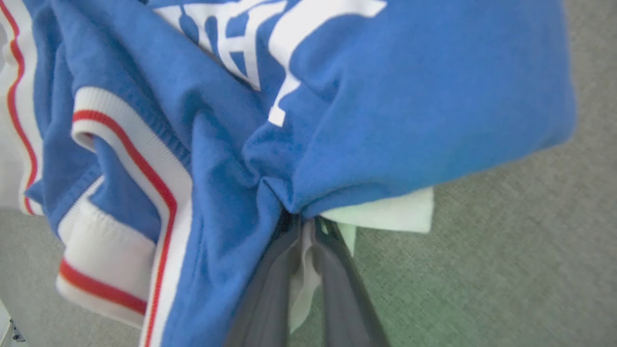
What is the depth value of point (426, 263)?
0.08 meters
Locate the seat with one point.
Seat not found
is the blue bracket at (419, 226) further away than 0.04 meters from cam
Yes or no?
Can't see any blue bracket
